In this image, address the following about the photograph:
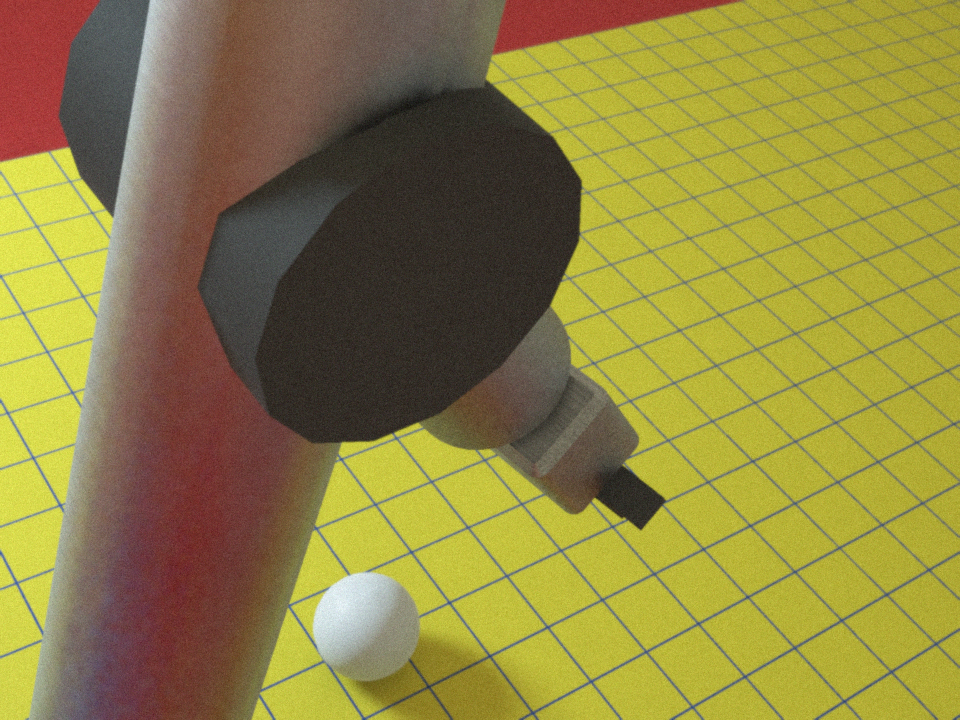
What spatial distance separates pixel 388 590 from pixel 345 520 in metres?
0.138

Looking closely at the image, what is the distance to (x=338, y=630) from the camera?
87.0cm

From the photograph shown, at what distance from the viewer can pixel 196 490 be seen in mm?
387

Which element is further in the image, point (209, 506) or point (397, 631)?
point (397, 631)

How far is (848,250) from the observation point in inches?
54.34

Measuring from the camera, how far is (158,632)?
423 millimetres

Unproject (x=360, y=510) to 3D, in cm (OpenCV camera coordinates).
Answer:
(-9.2, 11.6, 102.1)

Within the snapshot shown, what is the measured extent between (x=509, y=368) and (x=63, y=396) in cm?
69.3

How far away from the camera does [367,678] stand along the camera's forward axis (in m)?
0.884

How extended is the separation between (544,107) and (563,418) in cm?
104.2

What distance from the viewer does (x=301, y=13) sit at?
30.0cm

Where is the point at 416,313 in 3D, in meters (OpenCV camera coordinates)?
(-0.017, -0.013, 0.360)

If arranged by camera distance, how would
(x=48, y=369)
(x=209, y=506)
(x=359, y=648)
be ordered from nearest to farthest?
(x=209, y=506) → (x=359, y=648) → (x=48, y=369)

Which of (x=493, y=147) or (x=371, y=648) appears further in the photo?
(x=371, y=648)

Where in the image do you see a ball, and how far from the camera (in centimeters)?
[366,626], 86.6 centimeters

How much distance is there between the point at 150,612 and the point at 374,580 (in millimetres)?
477

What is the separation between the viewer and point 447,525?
1.024 metres

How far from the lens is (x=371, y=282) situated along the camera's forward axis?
339 mm
